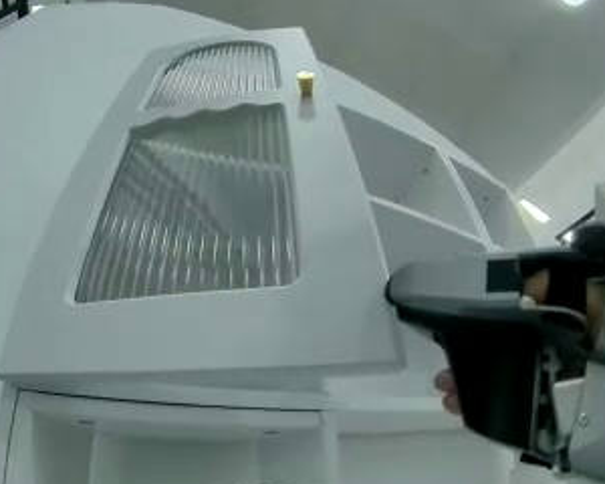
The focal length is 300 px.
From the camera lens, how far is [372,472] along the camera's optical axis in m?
0.440

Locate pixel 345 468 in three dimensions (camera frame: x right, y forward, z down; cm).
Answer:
(8.7, 42.8, 38.4)

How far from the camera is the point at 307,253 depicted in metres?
0.218

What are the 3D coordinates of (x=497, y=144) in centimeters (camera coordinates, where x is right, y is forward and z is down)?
(318.3, 484.8, -174.8)

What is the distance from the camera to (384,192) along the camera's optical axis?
0.855 m

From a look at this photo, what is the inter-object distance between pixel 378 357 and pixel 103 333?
18.2 cm

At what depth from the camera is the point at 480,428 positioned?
0.478 ft

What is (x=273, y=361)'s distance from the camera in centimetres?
16.6

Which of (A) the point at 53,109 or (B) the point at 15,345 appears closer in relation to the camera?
(B) the point at 15,345

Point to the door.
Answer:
[192, 218]

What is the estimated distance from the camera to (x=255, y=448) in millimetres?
379

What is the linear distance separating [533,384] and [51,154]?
0.932 metres

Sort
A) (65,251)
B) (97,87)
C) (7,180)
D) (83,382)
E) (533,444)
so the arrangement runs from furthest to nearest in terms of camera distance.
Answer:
(97,87) > (7,180) > (65,251) > (83,382) > (533,444)

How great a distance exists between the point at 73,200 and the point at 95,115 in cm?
70.3

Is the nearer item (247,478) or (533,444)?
(533,444)

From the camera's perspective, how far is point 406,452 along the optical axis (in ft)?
1.614

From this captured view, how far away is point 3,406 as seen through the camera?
0.139 metres

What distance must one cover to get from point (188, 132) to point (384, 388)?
557 mm
